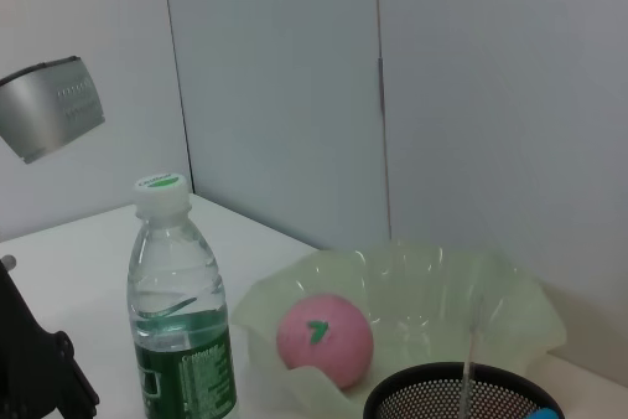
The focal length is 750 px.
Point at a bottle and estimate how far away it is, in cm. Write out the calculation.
Location: (175, 284)
Edge pixels: (132, 326), (226, 313)
Size in pixels = √((226 − 132)² + (326 − 313)²) = 95 px
Real size ≈ 5.6 cm
Depth = focal length × real size ÷ size in pixels = 750 × 5.6 ÷ 95 = 44.2 cm
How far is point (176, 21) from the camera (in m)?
0.919
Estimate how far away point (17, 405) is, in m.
0.394
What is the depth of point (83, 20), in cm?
88.0
